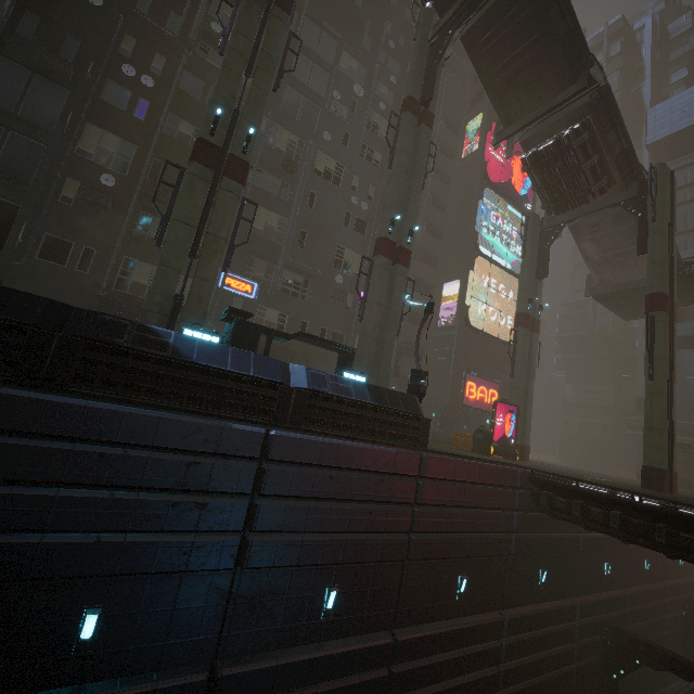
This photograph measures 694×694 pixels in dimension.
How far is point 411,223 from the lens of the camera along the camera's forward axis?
1930 centimetres

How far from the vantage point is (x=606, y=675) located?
17859mm

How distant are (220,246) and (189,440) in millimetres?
8140

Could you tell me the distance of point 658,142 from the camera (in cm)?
4069

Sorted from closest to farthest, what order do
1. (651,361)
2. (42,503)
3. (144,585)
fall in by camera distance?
(42,503)
(144,585)
(651,361)

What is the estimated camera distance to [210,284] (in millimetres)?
13484

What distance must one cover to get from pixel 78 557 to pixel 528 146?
29.5 metres

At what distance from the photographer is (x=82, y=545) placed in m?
7.49

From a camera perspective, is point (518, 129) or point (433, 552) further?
point (518, 129)

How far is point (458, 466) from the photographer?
44.9 ft

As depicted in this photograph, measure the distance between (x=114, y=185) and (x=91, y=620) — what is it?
61.6 ft

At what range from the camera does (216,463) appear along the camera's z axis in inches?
355

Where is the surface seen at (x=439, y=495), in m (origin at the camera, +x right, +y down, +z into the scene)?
(3.49, 5.57, 13.05)

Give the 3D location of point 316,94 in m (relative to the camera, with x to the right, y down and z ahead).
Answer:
(-2.20, -17.91, 24.66)

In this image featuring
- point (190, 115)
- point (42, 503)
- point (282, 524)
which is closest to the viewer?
point (42, 503)

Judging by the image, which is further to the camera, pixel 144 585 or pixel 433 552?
pixel 433 552

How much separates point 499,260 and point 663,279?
1527cm

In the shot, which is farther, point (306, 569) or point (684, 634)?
point (684, 634)

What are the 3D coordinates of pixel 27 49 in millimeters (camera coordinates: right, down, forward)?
(-14042, -13088, 15258)

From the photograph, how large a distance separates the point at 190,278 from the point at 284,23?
13035 millimetres

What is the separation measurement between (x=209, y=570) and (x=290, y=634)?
11.0 ft

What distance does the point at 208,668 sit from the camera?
8.77 m

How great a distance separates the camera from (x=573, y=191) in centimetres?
2131
